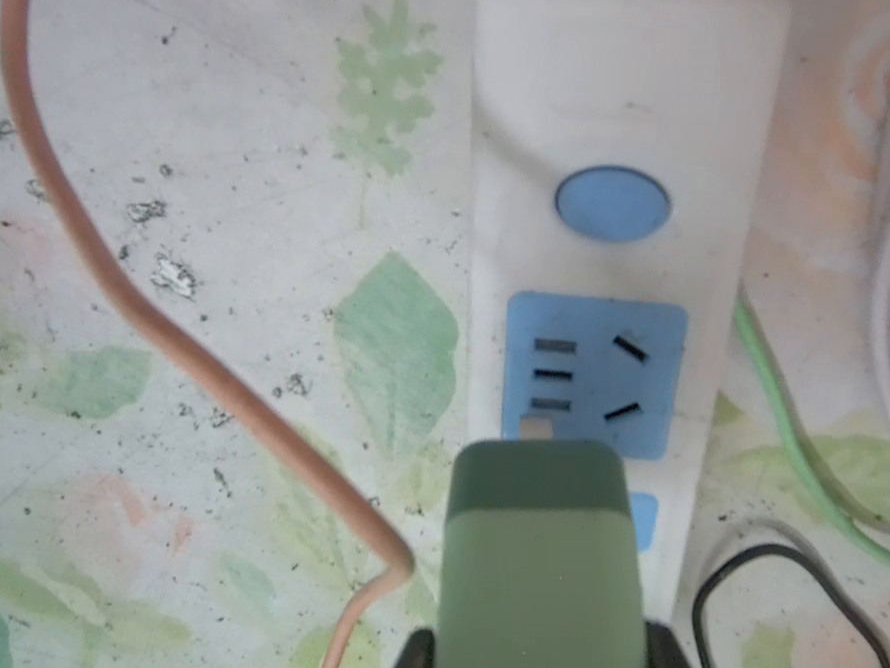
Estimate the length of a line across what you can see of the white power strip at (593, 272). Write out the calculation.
True size ≈ 5.0 cm
Opposite edges: (472, 249), (734, 299)
Size in pixels = √((734 - 472)² + (299 - 249)²) = 267 px
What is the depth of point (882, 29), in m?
0.132
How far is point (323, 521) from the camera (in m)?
0.189
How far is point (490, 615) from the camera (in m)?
0.082
